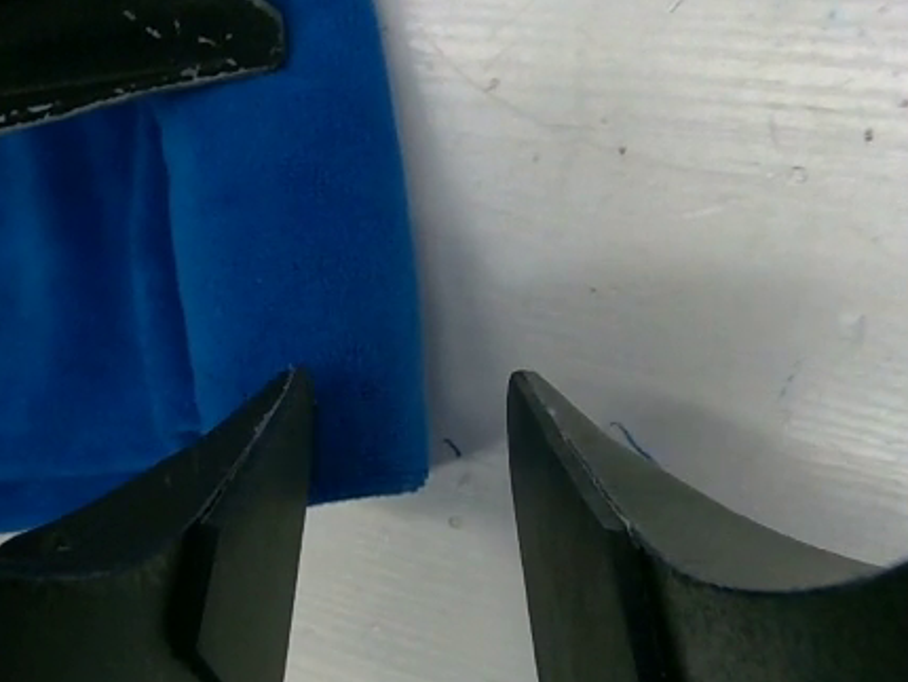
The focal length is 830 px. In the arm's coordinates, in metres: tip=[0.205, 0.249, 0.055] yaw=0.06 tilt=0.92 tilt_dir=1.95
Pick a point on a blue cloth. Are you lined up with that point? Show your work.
Blue cloth: at (22, 315)
Going straight down, the gripper lands at: (484, 367)
Offset right in the picture ≈ -0.126 m
Offset up in the picture ≈ 0.010 m
Picture right, in the arm's axes = (cos(yaw), sin(yaw)) = (cos(0.06), sin(0.06)) = (0.998, 0.060)
Picture up, in the arm's axes = (-sin(yaw), cos(yaw)) = (-0.060, 0.998)
Move = offset right × picture right + offset up × picture up = -0.126 × (0.998, 0.060) + 0.010 × (-0.060, 0.998) = (-0.126, 0.002) m
Goal = tip + move = (0.205, 0.249) + (-0.126, 0.002) = (0.079, 0.251) m
Distance to move = √((-0.126)² + 0.002²) = 0.126 m
Lined up (within 0.02 m)? 0.126 ≥ 0.02, so no
